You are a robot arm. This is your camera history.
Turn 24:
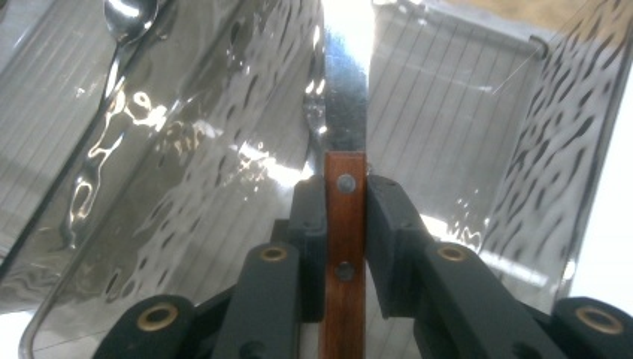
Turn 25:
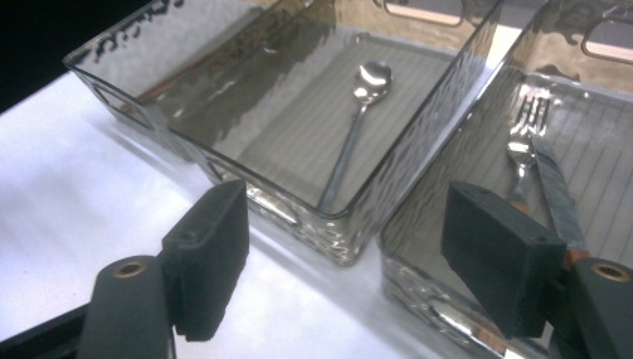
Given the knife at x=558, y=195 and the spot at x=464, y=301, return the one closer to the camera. spot at x=464, y=301
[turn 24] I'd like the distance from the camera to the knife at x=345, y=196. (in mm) 87
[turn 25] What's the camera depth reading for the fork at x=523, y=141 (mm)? 266
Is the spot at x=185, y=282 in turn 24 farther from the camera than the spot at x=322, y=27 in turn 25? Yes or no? no
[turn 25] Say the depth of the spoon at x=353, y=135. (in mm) 298
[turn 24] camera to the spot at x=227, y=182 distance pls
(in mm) 193
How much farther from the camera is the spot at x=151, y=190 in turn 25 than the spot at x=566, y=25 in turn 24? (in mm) 109
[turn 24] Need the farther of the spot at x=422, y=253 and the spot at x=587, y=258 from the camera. spot at x=587, y=258
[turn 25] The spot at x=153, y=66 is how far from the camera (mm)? 391
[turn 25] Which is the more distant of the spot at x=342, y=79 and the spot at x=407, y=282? spot at x=342, y=79
